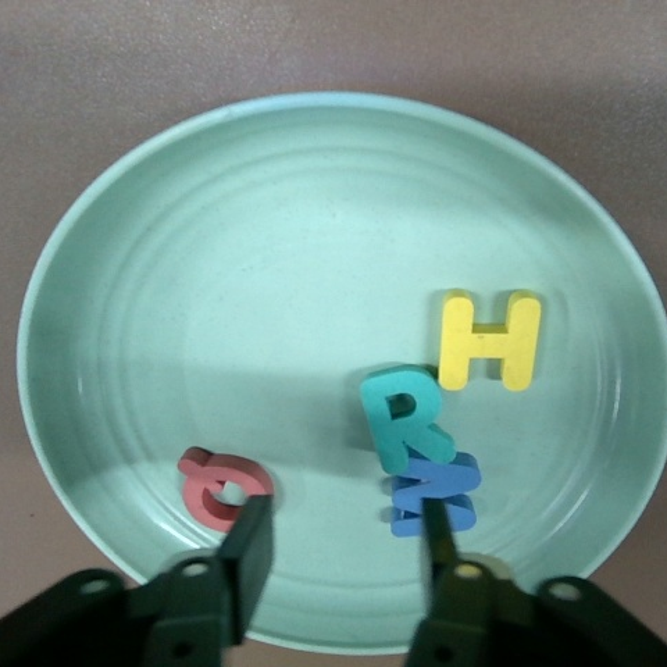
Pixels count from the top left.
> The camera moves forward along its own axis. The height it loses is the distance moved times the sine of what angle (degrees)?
64
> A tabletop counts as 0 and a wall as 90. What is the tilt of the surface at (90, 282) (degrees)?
52
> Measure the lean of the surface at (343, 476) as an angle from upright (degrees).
89
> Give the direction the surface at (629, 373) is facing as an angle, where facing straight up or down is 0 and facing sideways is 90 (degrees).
52
